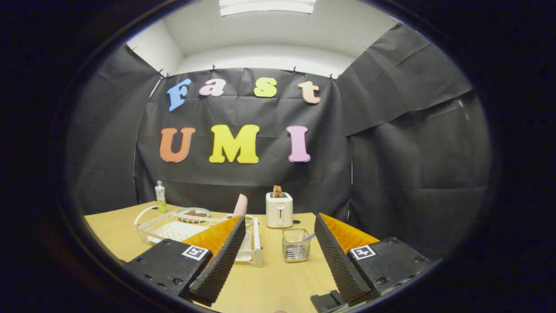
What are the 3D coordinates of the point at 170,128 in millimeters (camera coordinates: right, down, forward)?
(-862, -269, 879)

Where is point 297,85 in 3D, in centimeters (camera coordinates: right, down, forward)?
(16.6, -71.9, 111.4)

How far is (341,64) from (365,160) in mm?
1391

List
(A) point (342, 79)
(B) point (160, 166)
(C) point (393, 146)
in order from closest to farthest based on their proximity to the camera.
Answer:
(C) point (393, 146), (B) point (160, 166), (A) point (342, 79)

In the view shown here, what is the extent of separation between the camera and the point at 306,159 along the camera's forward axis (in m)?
1.006

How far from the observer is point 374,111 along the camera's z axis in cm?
72.2

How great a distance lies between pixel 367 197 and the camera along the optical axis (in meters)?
0.776

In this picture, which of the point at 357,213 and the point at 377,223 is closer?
the point at 377,223

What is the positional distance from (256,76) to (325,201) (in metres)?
1.317

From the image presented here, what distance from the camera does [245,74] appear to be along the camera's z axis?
105.1cm

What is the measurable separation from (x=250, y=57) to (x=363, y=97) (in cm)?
119.6

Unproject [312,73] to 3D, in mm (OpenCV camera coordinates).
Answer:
(331, -941, 1156)

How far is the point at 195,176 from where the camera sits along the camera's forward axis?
0.876 metres

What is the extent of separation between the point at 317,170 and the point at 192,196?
93.1 centimetres

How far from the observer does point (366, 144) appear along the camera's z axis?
2.724 feet

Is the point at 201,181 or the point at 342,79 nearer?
the point at 201,181

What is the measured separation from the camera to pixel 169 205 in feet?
2.367

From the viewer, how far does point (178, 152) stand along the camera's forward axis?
871 millimetres

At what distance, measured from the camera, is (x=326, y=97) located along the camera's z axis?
1089mm

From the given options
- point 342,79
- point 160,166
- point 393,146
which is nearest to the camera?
point 393,146

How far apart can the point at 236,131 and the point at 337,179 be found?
0.838m

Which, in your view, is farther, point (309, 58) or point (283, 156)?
point (309, 58)

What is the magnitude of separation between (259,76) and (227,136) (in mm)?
689
